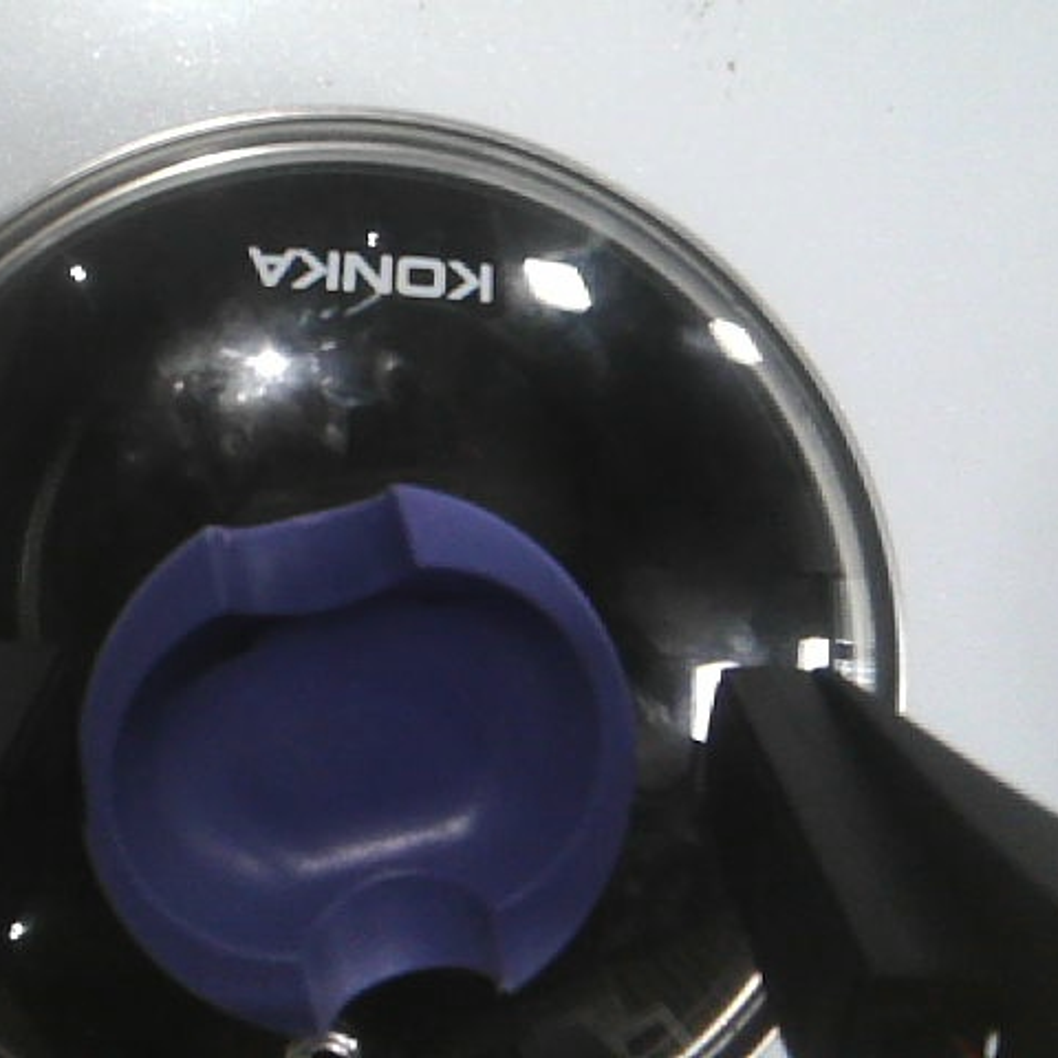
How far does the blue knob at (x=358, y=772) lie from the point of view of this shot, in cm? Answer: Approximately 12.0 cm.
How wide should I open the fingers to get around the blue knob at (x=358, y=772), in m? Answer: Approximately 0.060 m.
